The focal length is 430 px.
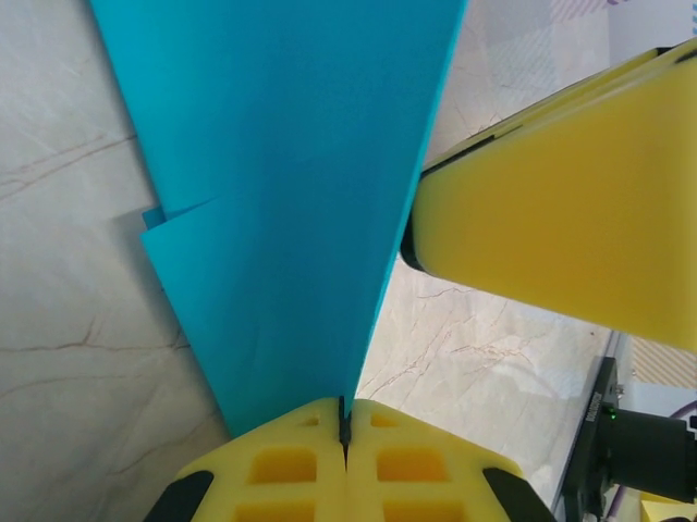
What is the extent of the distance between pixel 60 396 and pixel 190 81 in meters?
0.05

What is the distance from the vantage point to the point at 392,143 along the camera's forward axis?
6.6 centimetres

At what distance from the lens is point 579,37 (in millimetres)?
356

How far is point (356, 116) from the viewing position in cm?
6.7

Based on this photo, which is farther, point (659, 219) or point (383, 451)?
point (383, 451)

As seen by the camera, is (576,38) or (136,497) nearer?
(136,497)

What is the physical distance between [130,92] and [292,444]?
6.3 centimetres

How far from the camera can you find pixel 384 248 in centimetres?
7.1

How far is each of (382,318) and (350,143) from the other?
70 mm

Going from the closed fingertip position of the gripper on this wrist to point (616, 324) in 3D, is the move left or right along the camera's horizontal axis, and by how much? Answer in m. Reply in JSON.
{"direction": "right", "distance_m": 0.033}

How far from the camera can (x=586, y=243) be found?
0.05 m

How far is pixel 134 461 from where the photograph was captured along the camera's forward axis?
71mm

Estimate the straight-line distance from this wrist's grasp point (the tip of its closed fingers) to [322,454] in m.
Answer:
0.03

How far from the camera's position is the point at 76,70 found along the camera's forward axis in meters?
0.06

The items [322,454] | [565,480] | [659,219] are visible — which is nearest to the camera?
[659,219]

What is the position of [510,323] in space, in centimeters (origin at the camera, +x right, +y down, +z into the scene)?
(8.5, 3.1, 21.6)

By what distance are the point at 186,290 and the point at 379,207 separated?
0.04 meters

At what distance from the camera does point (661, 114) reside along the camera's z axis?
46mm

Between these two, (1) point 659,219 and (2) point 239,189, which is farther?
(2) point 239,189

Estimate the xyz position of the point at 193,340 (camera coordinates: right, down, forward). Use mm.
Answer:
(-27, 14, 77)

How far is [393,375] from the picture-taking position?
0.13 m

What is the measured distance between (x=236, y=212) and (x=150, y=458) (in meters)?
0.04

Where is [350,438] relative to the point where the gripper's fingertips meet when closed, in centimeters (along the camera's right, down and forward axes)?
(0.1, -0.6, -2.1)

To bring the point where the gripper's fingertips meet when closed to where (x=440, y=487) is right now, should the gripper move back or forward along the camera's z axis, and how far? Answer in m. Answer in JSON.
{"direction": "back", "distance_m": 0.034}

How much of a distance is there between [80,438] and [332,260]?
48 mm

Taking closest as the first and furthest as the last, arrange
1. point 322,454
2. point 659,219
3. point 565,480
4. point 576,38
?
point 659,219
point 322,454
point 565,480
point 576,38

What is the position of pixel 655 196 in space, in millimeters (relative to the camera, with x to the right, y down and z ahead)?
(35, -7, 47)
